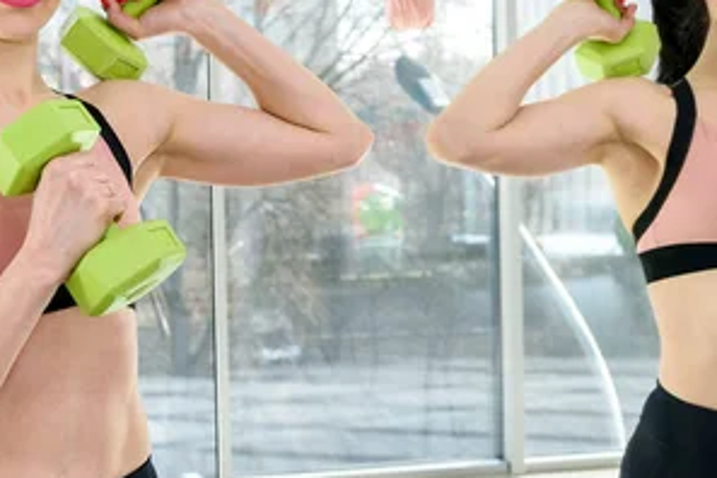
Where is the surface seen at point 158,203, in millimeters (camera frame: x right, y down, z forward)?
(-401, -70, 2604)

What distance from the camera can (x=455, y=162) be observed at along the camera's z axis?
180 cm

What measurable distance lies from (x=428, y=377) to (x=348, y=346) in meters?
0.47

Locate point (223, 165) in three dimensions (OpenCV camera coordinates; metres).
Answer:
(-0.17, -0.09, 1.63)

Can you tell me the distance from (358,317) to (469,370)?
2.94 feet

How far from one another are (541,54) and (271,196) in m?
1.87

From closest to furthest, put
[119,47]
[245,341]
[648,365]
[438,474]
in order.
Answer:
[119,47]
[648,365]
[438,474]
[245,341]

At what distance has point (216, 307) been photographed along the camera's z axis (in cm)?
272

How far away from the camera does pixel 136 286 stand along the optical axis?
1.28m

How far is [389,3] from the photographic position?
2357 millimetres

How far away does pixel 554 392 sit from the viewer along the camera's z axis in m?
2.13

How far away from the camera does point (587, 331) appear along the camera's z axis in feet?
6.72

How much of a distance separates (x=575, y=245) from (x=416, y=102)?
2.47 feet

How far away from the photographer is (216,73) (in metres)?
2.57

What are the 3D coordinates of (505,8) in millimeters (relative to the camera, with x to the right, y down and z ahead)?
(242, -379, 2148)

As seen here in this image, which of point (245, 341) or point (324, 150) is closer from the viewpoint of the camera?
point (324, 150)

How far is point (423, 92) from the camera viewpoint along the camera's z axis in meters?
2.60

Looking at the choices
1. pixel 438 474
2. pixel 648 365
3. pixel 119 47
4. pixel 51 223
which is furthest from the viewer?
pixel 438 474

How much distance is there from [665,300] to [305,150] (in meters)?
0.56

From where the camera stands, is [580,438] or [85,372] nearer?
[85,372]

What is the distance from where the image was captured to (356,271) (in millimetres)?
3134

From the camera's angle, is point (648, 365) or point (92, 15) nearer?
point (92, 15)

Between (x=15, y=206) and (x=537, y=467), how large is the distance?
1142 mm
